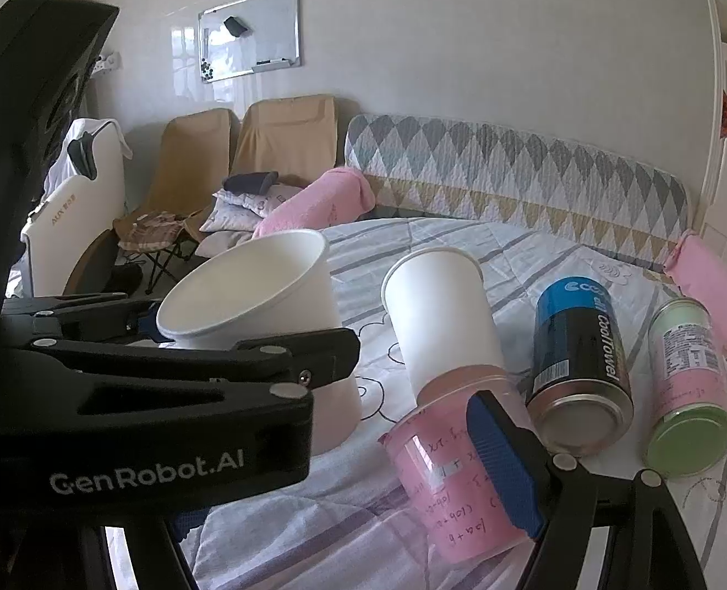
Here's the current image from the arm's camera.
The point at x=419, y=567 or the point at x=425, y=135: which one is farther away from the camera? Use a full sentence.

As for the point at x=419, y=567 and the point at x=425, y=135, the farther away is the point at x=425, y=135.

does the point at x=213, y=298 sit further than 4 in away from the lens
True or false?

true

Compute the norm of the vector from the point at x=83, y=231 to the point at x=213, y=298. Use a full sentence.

Between the point at x=83, y=231 and the point at x=213, y=298, the distance is 62.0 in.

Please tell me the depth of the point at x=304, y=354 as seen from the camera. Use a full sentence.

Looking through the camera, the point at x=304, y=354 is about 3.9 in away.

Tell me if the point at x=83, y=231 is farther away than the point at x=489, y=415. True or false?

true

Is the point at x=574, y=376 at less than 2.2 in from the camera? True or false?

false

